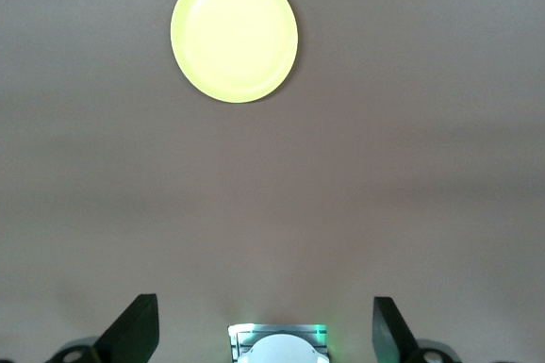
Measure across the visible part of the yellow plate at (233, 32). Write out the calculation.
True span ≈ 18.4 cm
Edges: (171, 35), (297, 35)
Span in the image = 297 - 171 = 126 px
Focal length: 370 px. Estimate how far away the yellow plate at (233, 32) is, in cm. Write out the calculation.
Distance from the camera = focal length · true span / span in the image = 370 · 18.4 / 126 = 54.0 cm
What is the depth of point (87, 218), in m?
0.654
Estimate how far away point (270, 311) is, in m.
0.707
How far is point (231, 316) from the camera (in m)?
0.715
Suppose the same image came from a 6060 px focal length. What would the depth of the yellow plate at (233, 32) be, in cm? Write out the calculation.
Distance from the camera = focal length · true span / span in the image = 6060 · 18.4 / 126 = 885.0 cm
